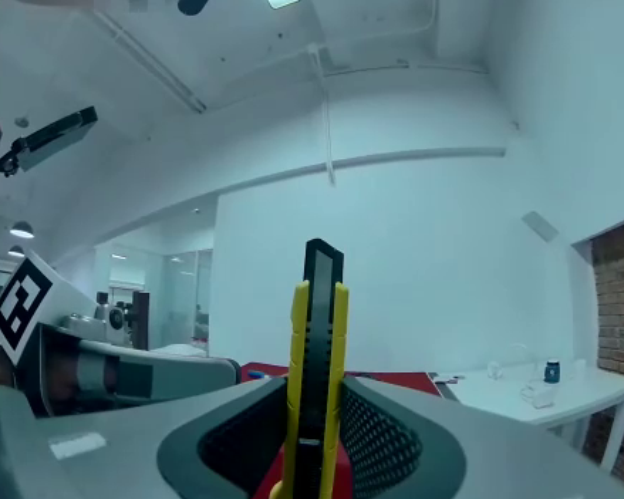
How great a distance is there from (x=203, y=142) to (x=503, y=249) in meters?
2.781

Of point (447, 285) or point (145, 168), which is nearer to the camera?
point (447, 285)

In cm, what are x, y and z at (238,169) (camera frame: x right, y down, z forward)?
(-64.1, -70.0, 180.6)

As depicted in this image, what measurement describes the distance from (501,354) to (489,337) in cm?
12.9

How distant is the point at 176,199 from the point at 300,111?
57.71 inches

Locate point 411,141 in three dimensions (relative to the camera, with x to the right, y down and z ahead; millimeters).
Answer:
(678, -767, 1356)

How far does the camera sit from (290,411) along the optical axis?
9.1 centimetres

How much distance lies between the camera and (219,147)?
198.7 cm

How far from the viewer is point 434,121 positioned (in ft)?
4.387

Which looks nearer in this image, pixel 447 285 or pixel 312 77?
pixel 447 285

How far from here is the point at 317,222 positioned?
147.2cm

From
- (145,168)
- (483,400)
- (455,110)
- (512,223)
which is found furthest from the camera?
(145,168)

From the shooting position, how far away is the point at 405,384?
2.798 feet

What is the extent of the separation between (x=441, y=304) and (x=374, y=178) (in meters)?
0.926

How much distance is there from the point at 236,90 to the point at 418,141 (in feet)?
6.353

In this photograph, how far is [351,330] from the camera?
120.2 cm

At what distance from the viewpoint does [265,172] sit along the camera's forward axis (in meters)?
1.691

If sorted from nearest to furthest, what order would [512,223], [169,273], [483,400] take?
[483,400] → [512,223] → [169,273]

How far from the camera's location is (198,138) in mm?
2172

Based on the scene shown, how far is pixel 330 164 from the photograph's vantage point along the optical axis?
151.2 cm

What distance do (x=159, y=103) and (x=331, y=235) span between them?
2.875 meters

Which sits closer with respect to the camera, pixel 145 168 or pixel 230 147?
pixel 230 147

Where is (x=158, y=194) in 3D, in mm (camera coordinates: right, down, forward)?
(-1752, -673, 2188)
